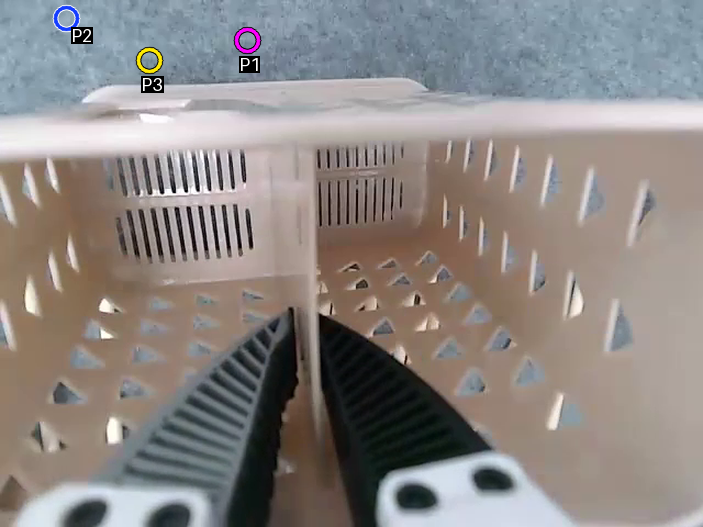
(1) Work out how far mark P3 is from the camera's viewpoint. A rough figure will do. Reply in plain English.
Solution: Measured from the camera, mark P3 is 22 cm away.
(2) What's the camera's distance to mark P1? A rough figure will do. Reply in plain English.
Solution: The depth of mark P1 is 23 cm.
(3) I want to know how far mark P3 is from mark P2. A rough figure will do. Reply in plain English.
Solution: Mark P3 and mark P2 sit about 4 cm from each other.
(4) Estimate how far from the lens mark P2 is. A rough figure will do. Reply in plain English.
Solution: Measured from the camera, mark P2 is 21 cm away.
